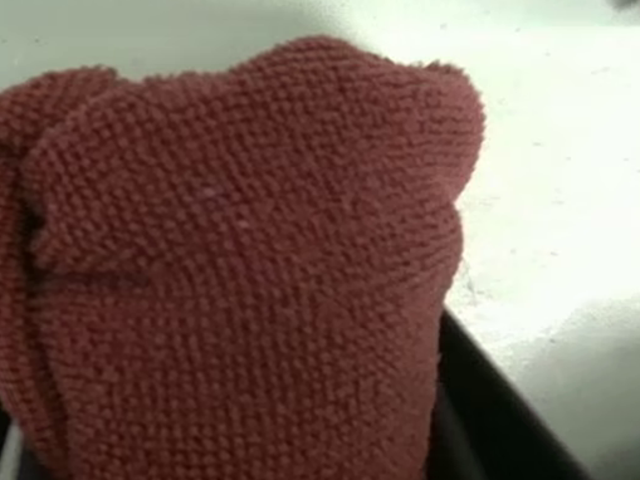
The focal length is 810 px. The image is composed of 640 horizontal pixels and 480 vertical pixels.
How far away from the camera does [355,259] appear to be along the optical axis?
0.286 ft

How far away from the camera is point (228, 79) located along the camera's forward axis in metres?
0.087

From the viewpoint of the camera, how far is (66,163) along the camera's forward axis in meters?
0.082

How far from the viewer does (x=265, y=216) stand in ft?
0.275

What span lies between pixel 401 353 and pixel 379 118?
25 mm

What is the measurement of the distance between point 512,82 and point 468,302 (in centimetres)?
3.9

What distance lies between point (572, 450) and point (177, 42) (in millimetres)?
106

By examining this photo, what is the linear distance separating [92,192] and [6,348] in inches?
0.82

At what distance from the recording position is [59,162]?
82mm

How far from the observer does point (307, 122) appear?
0.086m

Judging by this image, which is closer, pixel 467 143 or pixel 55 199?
pixel 55 199

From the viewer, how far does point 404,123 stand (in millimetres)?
91

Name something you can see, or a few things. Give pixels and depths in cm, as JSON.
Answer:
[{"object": "brown towel", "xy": [225, 285], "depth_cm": 8.3}]

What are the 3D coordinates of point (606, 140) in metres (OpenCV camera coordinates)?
(0.048, -0.017, 0.155)

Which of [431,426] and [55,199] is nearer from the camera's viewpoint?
[55,199]

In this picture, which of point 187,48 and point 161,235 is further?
point 187,48

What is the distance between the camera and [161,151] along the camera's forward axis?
3.24 inches

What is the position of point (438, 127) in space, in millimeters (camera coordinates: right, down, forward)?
(12, -12, 96)
